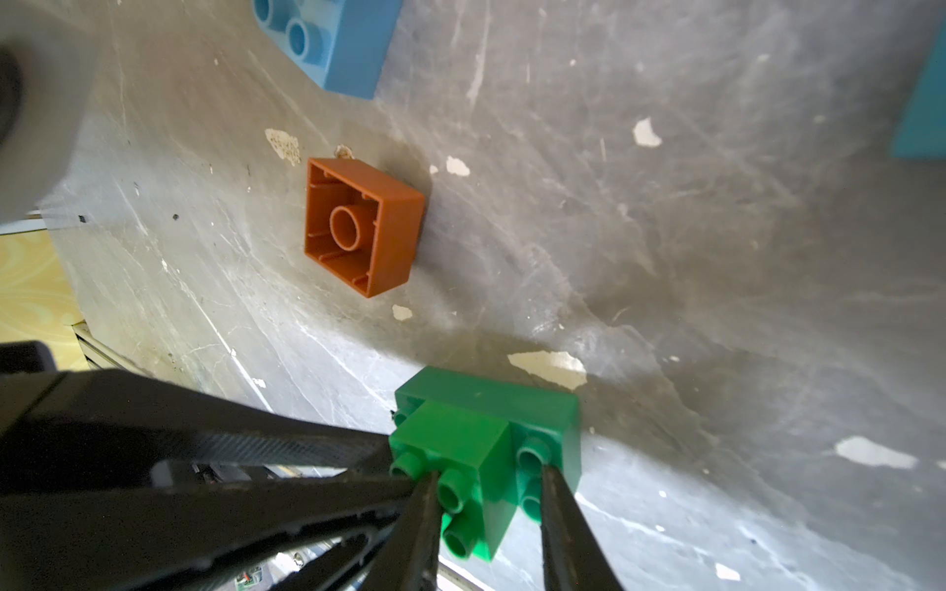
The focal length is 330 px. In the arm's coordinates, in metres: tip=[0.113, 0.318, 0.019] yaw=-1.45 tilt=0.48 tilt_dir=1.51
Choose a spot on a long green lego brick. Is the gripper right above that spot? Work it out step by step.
Long green lego brick: at (542, 404)
Where the gripper would land: (485, 486)
Offset right in the picture: about 0.011 m
Offset up in the picture: about 0.021 m
Picture right, in the arm's axes = (cos(yaw), sin(yaw)) = (cos(-1.45), sin(-1.45)) = (0.121, -0.993)
Picture up, in the arm's axes = (-sin(yaw), cos(yaw)) = (0.993, 0.121)
Move = offset right * picture right + offset up * picture up = 0.011 * (0.121, -0.993) + 0.021 * (0.993, 0.121) = (0.022, -0.008) m
Target = tip + move = (0.113, 0.318) + (0.022, -0.008) = (0.135, 0.310) m
Length of the move = sqrt(0.022^2 + (-0.008)^2) = 0.023 m
Lined up (within 0.02 m)? 0.023 >= 0.02, so no
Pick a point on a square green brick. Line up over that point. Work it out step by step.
Square green brick: at (450, 435)
Where the gripper would land: (485, 486)
Offset right in the picture: about -0.009 m
Offset up in the picture: about 0.015 m
Picture right, in the arm's axes = (cos(yaw), sin(yaw)) = (cos(-1.45), sin(-1.45)) = (0.121, -0.993)
Picture up, in the arm's axes = (-sin(yaw), cos(yaw)) = (0.993, 0.121)
Move = offset right * picture right + offset up * picture up = -0.009 * (0.121, -0.993) + 0.015 * (0.993, 0.121) = (0.014, 0.011) m
Target = tip + move = (0.113, 0.318) + (0.014, 0.011) = (0.127, 0.329) m
Length of the move = sqrt(0.014^2 + 0.011^2) = 0.018 m
Lined up already (within 0.02 m)? 0.018 < 0.02, so yes
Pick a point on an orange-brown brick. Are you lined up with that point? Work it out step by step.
Orange-brown brick: at (361, 225)
Where the gripper would land: (485, 486)
Offset right in the picture: about -0.046 m
Offset up in the picture: about 0.064 m
Picture right, in the arm's axes = (cos(yaw), sin(yaw)) = (cos(-1.45), sin(-1.45)) = (0.121, -0.993)
Picture up, in the arm's axes = (-sin(yaw), cos(yaw)) = (0.993, 0.121)
Move = offset right * picture right + offset up * picture up = -0.046 * (0.121, -0.993) + 0.064 * (0.993, 0.121) = (0.058, 0.053) m
Target = tip + move = (0.113, 0.318) + (0.058, 0.053) = (0.171, 0.371) m
Length of the move = sqrt(0.058^2 + 0.053^2) = 0.079 m
Lined up (within 0.02 m)? 0.079 >= 0.02, so no
